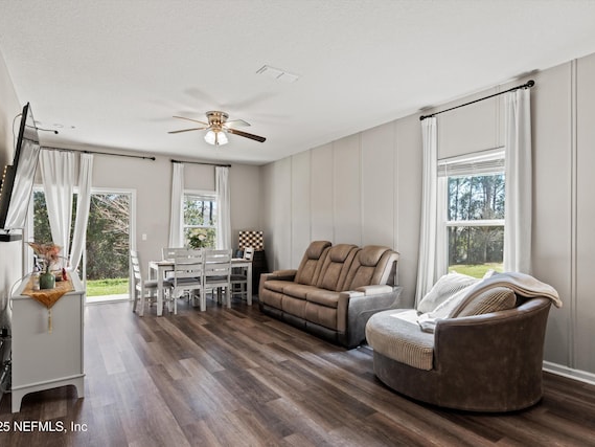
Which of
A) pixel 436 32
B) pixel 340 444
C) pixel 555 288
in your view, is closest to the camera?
pixel 340 444

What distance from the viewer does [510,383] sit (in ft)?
7.85

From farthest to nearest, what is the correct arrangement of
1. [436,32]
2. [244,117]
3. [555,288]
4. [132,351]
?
[244,117], [132,351], [555,288], [436,32]

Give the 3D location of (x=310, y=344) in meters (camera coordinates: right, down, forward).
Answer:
(0.14, 1.36, 3.95)

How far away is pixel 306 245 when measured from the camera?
6.39m

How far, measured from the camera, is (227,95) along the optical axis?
3.83m

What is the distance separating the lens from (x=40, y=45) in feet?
9.28

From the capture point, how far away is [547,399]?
258cm

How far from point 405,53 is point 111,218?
227 inches

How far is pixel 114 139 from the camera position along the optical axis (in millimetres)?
5770

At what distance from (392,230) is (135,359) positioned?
3319 millimetres

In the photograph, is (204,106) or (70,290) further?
(204,106)

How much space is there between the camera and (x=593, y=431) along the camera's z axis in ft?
7.07

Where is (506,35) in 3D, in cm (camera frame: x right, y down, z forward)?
(156, -140, 258)

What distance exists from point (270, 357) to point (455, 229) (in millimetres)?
2502

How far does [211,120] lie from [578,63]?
369 cm

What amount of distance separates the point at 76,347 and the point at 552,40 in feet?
14.3

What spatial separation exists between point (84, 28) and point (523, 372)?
13.1 feet

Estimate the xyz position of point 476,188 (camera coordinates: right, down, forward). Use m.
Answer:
(1.97, -0.38, 3.82)

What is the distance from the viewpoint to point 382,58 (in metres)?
2.98

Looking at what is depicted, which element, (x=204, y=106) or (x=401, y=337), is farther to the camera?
(x=204, y=106)

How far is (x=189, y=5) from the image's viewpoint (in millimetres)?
2296
